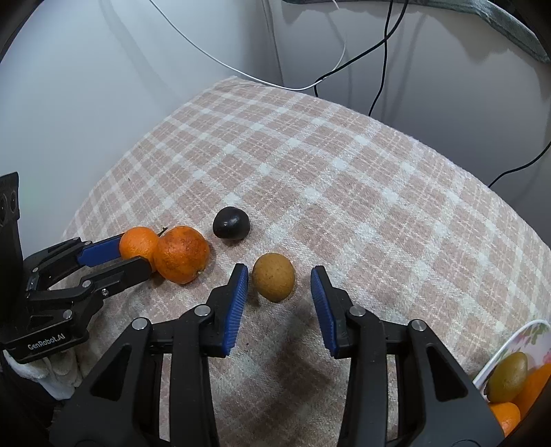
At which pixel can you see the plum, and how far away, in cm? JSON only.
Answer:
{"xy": [231, 222], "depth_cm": 13.4}

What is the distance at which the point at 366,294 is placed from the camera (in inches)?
4.48

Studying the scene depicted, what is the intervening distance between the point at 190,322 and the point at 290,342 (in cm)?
6.6

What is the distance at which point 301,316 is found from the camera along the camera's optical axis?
0.378ft

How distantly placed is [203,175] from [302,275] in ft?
0.405

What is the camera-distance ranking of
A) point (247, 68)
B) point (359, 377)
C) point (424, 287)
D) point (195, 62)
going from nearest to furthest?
point (359, 377) < point (424, 287) < point (195, 62) < point (247, 68)

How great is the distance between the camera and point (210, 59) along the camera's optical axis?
26.4cm

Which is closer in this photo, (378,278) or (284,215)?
(378,278)

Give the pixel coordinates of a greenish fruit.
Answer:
(509, 377)

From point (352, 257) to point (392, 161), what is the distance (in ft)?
0.310

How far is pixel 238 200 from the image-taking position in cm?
16.2

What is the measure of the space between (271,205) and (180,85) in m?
0.263

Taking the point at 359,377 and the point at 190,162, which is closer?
the point at 359,377

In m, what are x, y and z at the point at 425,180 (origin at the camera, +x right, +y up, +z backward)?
(0.123, 0.030, -0.143)

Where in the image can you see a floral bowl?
(527, 335)

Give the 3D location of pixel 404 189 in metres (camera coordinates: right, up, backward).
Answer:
(0.099, 0.022, -0.143)

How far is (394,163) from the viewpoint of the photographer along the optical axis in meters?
0.156

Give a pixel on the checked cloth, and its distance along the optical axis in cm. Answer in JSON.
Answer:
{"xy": [344, 179], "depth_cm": 15.5}

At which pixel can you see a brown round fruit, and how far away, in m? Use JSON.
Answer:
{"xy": [274, 277], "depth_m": 0.110}

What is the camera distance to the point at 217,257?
143mm

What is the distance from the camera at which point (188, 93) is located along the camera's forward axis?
27.5 centimetres

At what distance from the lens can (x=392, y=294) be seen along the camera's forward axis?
0.110 meters
